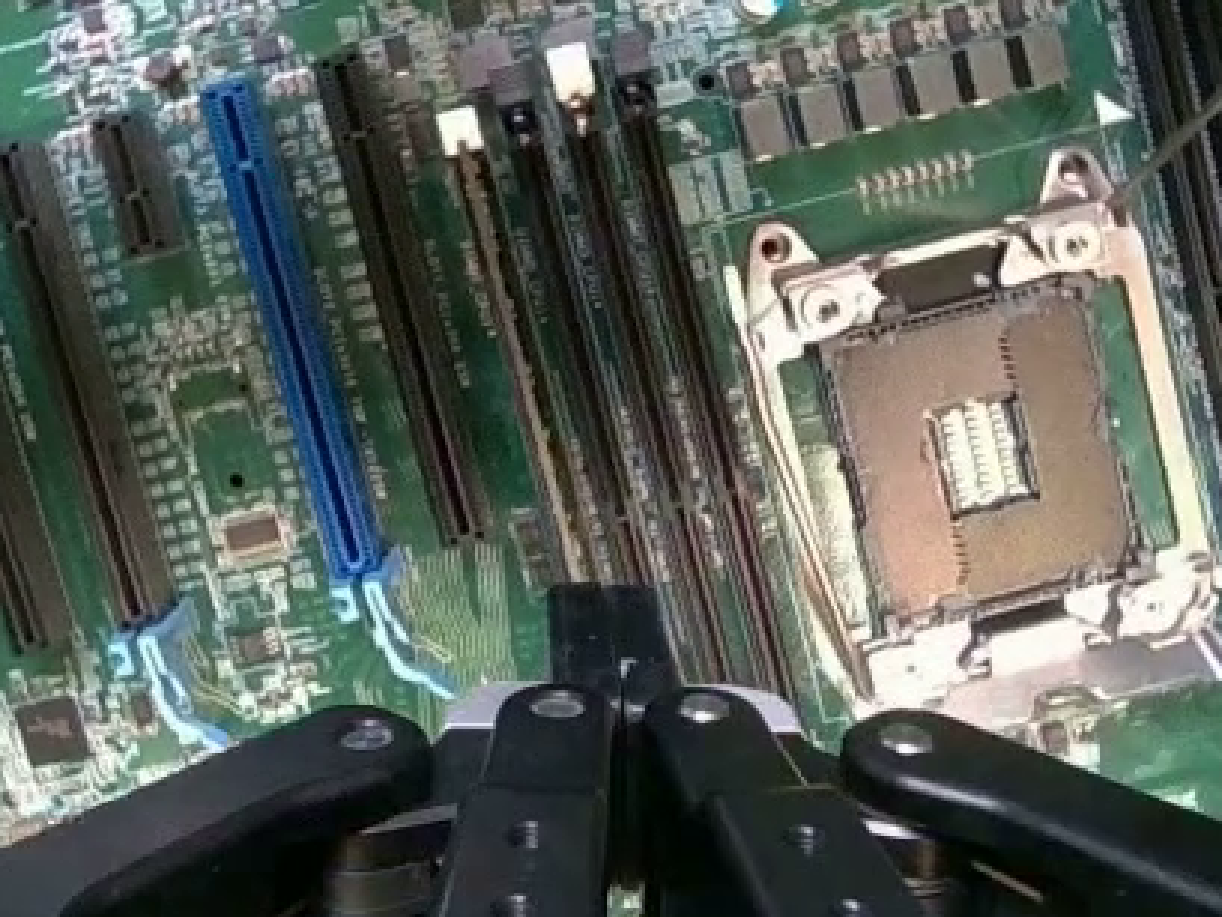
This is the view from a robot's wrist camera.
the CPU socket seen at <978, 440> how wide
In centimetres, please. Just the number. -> 7.7
